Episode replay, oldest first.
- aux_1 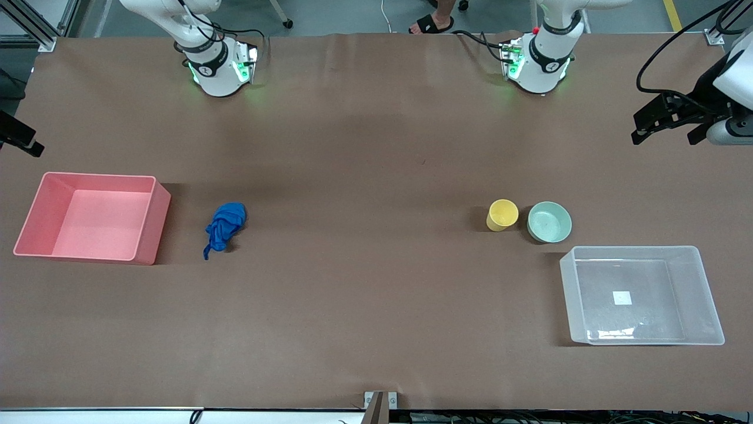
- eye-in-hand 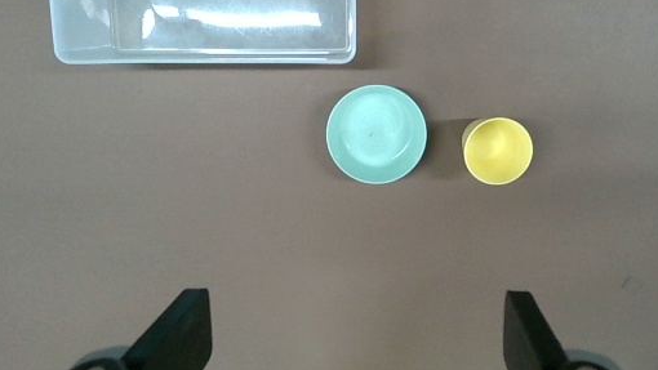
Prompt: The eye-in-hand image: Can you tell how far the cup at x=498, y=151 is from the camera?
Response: 0.599 m

